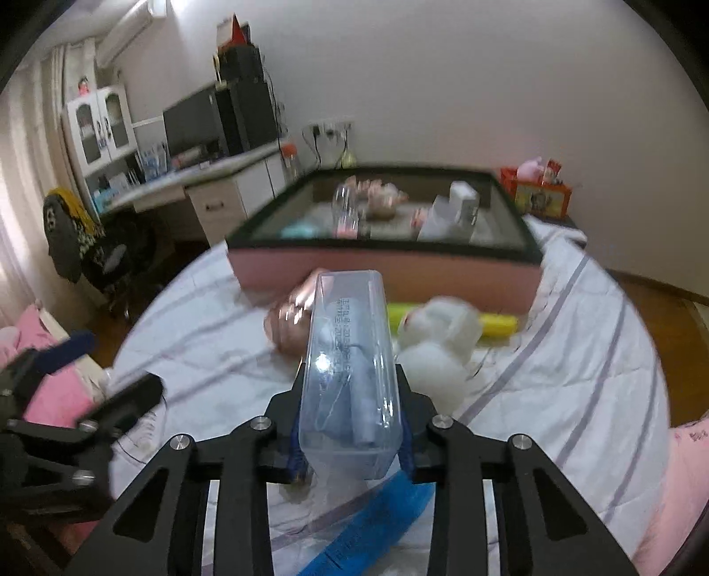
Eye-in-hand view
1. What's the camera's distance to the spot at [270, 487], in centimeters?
12.2 centimeters
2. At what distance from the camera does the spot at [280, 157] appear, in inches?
47.7 inches
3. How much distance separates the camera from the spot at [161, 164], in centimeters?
149.9 centimeters
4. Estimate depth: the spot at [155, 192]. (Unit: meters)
1.057 meters
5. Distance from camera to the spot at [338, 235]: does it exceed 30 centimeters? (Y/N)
N
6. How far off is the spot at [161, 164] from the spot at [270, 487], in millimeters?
2260 millimeters
